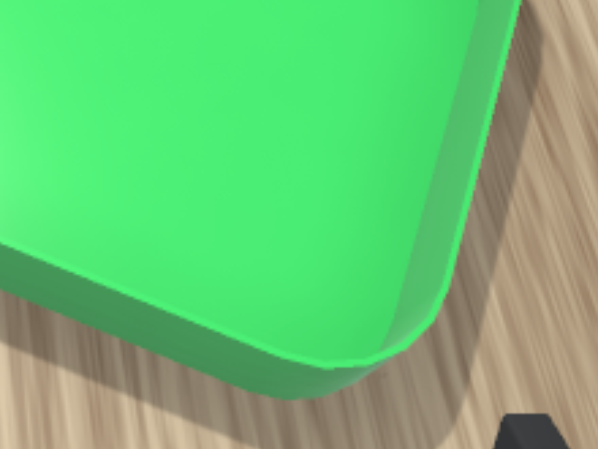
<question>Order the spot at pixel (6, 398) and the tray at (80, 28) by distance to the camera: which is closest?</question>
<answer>Should be the spot at pixel (6, 398).</answer>
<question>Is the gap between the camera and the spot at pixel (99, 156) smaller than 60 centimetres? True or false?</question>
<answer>true</answer>
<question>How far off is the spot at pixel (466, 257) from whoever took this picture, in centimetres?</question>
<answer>32.9 centimetres or so.</answer>
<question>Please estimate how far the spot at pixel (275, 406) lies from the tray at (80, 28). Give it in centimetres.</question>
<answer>The distance is about 15.2 centimetres.</answer>
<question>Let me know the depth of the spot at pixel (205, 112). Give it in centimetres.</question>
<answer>Approximately 31.9 centimetres.</answer>
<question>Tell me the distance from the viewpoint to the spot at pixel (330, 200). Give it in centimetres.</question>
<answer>31.9 centimetres.</answer>
